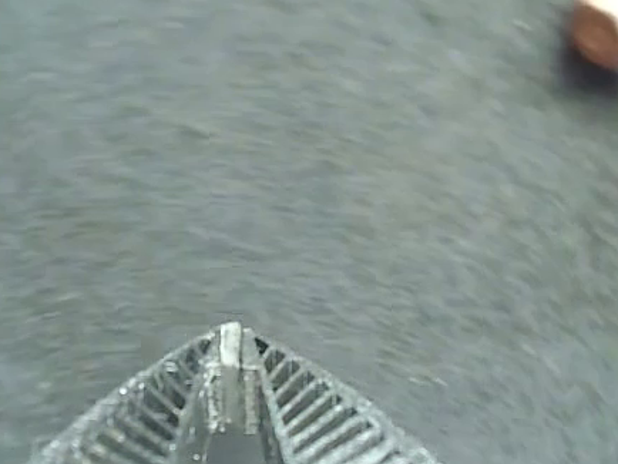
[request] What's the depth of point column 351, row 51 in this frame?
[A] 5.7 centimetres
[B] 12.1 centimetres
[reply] [B]
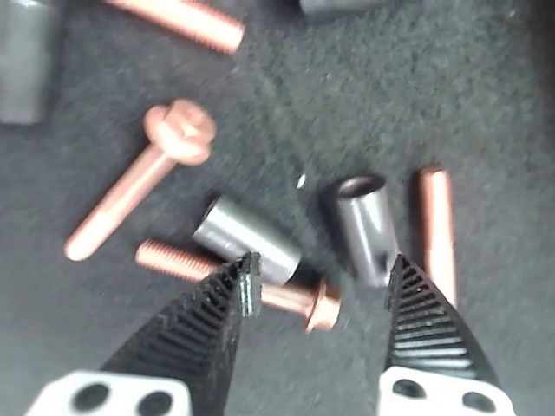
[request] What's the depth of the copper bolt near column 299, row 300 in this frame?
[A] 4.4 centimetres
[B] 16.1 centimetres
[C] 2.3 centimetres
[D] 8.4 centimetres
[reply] [B]
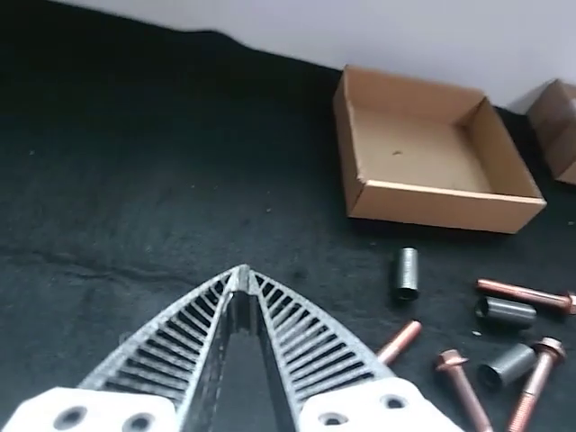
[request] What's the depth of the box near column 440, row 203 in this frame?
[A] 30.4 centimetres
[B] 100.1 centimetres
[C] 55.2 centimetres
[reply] [A]
